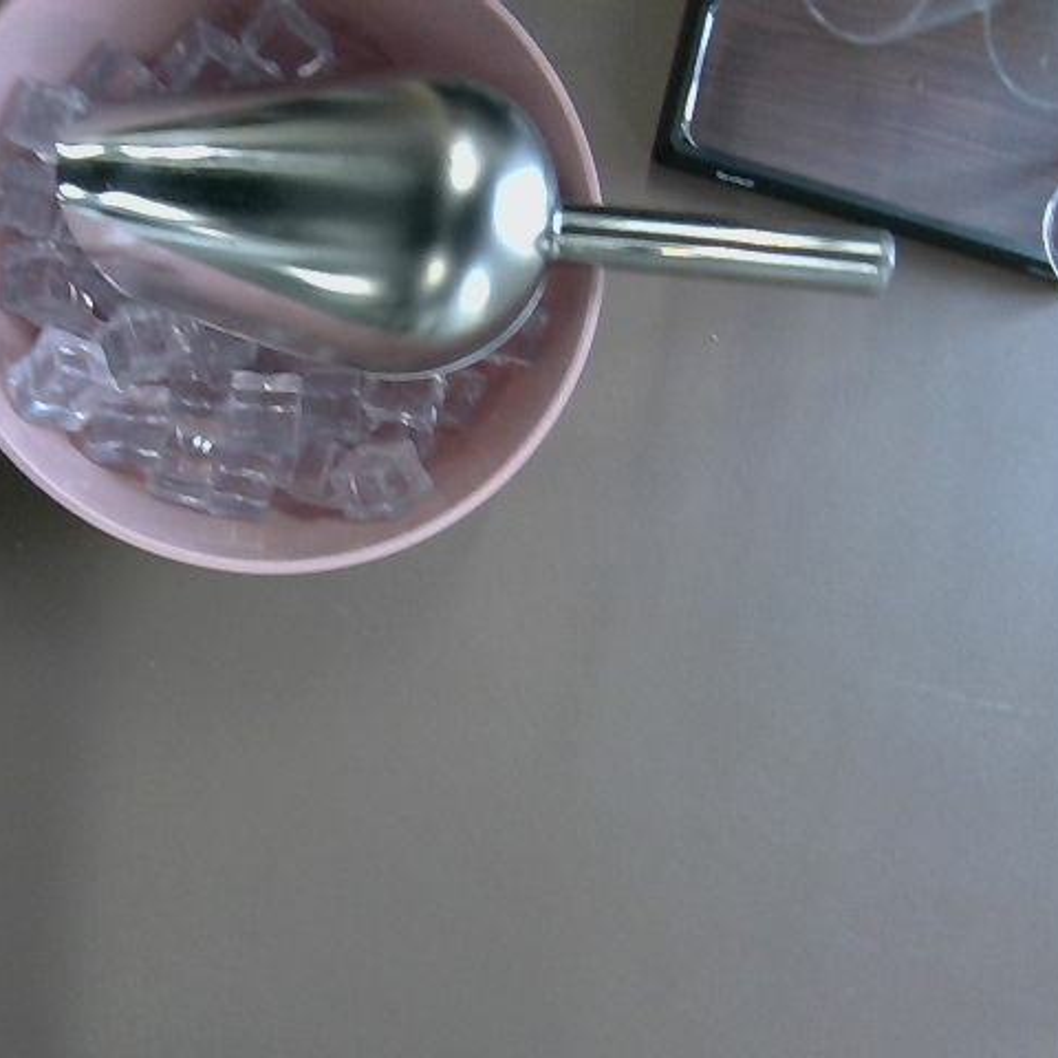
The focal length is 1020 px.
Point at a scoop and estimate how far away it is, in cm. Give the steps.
Position in the image: (375, 225)
Edge pixels: (461, 80), (487, 352)
Apparent span = √((487 - 461)² + (352 - 80)²) = 273 px
Actual span ≈ 8.0 cm
Depth = focal length · actual span / apparent span = 1020 · 8.0 / 273 = 29.9 cm
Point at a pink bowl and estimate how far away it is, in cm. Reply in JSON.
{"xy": [34, 38], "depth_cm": 29.1}
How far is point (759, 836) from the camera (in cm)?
42.1
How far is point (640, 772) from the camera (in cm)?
41.4
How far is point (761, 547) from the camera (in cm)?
42.3
